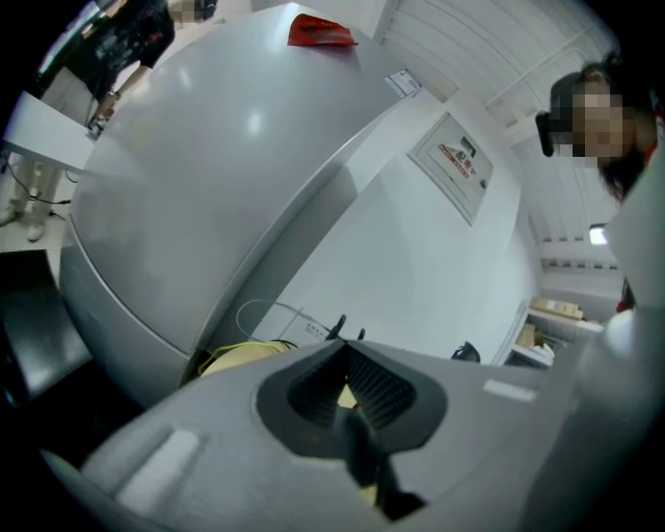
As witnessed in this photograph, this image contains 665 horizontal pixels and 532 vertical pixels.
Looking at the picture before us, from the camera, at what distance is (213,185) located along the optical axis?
0.575ft

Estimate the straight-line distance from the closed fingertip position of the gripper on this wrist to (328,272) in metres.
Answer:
0.42

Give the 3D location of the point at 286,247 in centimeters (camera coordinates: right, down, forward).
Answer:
(-22.3, -6.9, 68.2)

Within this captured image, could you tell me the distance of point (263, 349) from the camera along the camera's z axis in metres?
0.34

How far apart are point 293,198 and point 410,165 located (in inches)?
22.80

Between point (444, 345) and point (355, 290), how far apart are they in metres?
0.54

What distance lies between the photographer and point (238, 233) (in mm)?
200

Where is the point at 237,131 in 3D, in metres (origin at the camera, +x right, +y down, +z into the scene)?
(-0.145, -0.195, 0.167)

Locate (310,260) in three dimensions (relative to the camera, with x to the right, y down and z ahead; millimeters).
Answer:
(-87, -10, 524)

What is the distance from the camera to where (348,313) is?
21.58 inches

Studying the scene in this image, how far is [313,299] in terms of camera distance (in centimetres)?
53.0

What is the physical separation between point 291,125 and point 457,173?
77.4 cm

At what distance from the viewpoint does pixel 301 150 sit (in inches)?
7.94

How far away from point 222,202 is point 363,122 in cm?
26.5

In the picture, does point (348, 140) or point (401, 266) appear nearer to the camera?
point (348, 140)

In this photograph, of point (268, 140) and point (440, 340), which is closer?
point (268, 140)

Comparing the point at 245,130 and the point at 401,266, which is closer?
the point at 245,130

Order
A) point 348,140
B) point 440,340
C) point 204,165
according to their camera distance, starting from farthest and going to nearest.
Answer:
point 440,340, point 348,140, point 204,165

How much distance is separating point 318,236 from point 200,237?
21.05 inches

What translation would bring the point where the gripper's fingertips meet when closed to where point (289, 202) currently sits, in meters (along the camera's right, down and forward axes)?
(-0.075, -0.142, 0.104)

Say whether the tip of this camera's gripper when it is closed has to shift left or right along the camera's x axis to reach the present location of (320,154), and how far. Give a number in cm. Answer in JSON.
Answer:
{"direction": "left", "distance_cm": 3.2}

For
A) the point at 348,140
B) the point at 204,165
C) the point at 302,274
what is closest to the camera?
the point at 204,165

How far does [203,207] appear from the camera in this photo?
0.18 m

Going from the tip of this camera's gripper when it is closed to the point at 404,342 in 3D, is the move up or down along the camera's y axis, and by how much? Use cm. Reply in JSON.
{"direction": "down", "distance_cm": 27.7}

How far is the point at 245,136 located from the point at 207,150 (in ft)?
0.20

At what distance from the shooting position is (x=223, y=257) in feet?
0.65

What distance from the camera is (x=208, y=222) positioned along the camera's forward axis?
7.22 inches
